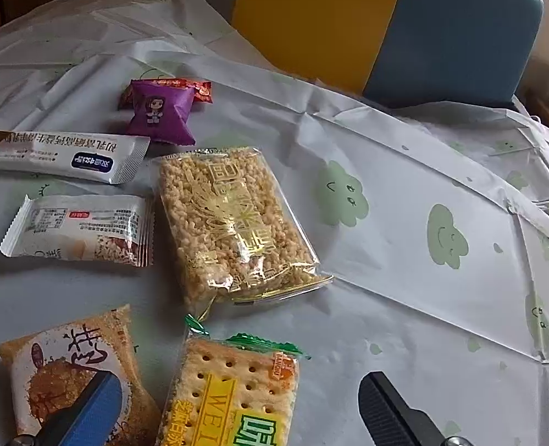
<question>From the camera, how far is pixel (153, 135) (inches)? Digits only.</question>
<answer>9.0</answer>
<question>i need the depth for pixel (45, 231)
I need it in inches. Digits only.</question>
<answer>6.3</answer>
<question>Which is farther out, pixel (270, 141) or pixel (124, 139)?</question>
<answer>pixel (270, 141)</answer>
